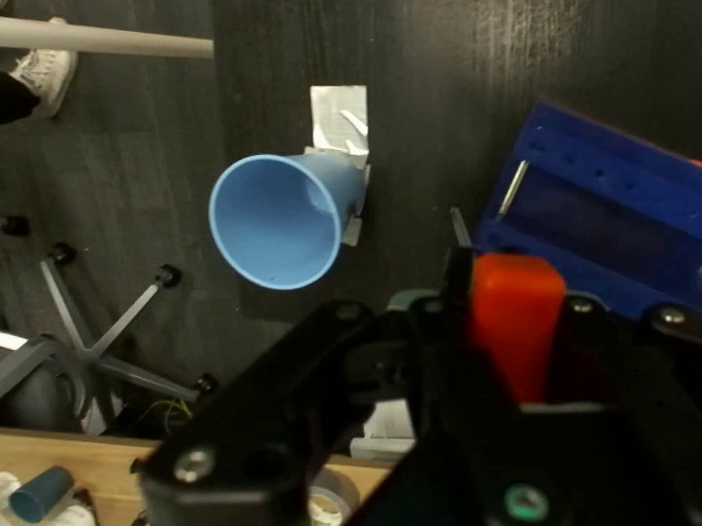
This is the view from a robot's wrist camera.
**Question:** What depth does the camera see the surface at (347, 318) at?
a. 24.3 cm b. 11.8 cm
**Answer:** b

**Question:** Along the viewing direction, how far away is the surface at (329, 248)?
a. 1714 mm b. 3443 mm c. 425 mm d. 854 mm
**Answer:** c

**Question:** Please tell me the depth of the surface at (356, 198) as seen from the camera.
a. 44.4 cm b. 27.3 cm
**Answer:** a

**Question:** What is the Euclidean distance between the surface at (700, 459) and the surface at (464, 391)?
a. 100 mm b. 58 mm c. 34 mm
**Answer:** c

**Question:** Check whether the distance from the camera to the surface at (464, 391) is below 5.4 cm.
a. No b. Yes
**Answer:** a

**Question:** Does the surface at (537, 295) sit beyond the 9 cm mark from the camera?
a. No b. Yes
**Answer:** b

